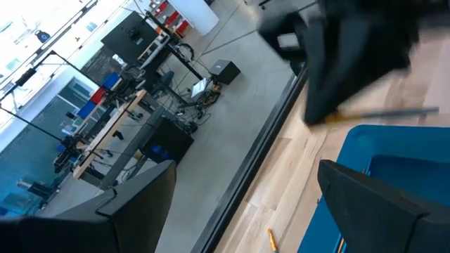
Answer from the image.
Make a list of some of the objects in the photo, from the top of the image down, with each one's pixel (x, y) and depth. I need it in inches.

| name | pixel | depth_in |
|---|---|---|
| black monitor | [130, 39] | 116.5 |
| black box | [224, 71] | 128.6 |
| blue bin | [112, 79] | 140.5 |
| black office chair | [159, 90] | 136.1 |
| black box | [168, 142] | 110.4 |
| wooden workbench | [98, 143] | 103.2 |
| blue bin | [415, 160] | 12.8 |
| wooden workbench | [283, 196] | 17.5 |

